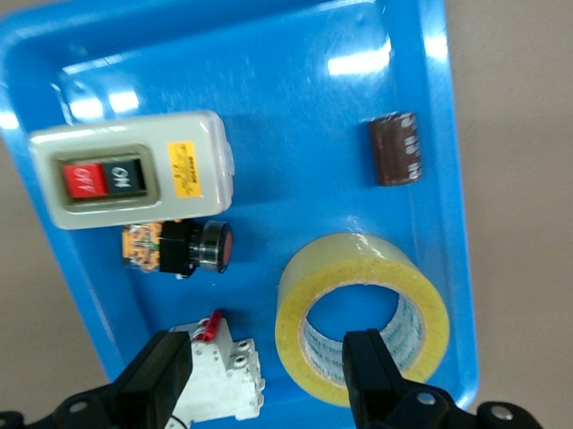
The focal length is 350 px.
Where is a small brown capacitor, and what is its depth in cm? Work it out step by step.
Location: (397, 148)
Edge pixels: (390, 115), (402, 184)
Span in pixels = √((402 - 390)² + (184 - 115)²) = 70 px
Physical span ≈ 4.3 cm
Depth = focal length × physical span / span in pixels = 350 × 4.3 / 70 = 21.5 cm
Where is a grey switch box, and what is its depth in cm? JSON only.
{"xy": [134, 178], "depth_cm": 18.3}
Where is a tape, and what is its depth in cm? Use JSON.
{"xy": [362, 316], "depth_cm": 27.3}
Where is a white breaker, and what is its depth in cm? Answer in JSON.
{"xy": [223, 376], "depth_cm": 24.1}
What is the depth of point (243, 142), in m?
0.234
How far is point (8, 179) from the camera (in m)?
0.238
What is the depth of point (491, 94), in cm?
22.9
